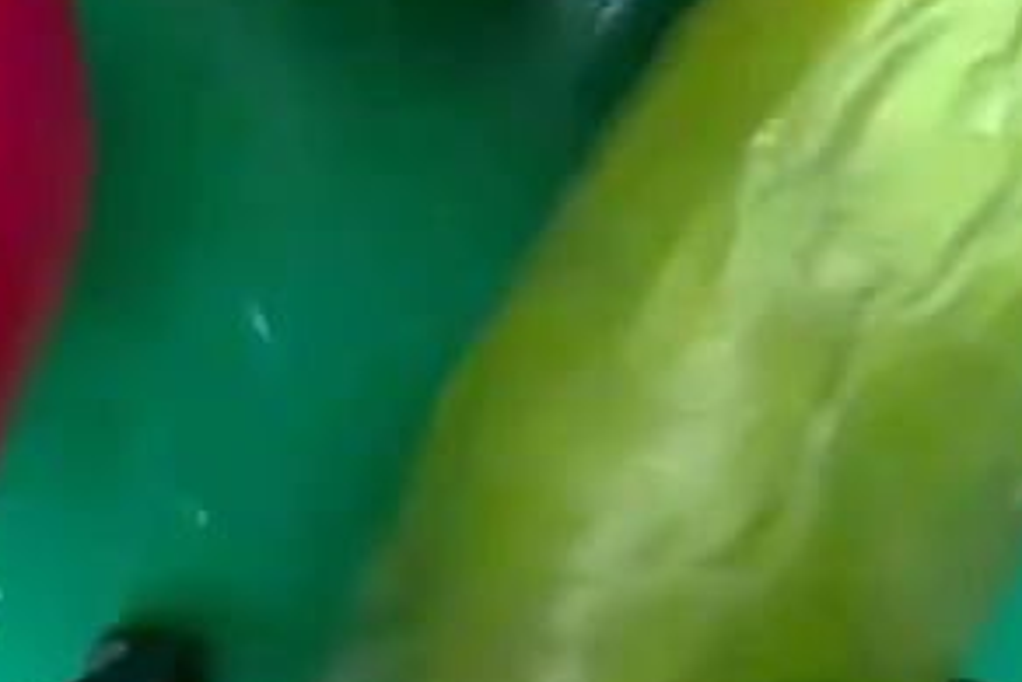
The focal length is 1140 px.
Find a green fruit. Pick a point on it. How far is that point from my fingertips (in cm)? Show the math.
Where the fingertips would meet: at (513, 676), depth ≈ 11.0 cm
Green fruit: at (939, 159), depth ≈ 6.0 cm
Forward = object depth − fingertip depth = 6.0 − 11.0 = -5.0 cm
Right of the fingertips ≈ 1.8 cm
Down from the fingertips ≈ -3.6 cm
Distance = √(forward² + right² + down²) = √((-5.0)² + 1.8² + (-3.6)²) = 6.4 cm
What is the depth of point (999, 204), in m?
0.06
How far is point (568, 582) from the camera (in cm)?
6.4
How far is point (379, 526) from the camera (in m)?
0.10
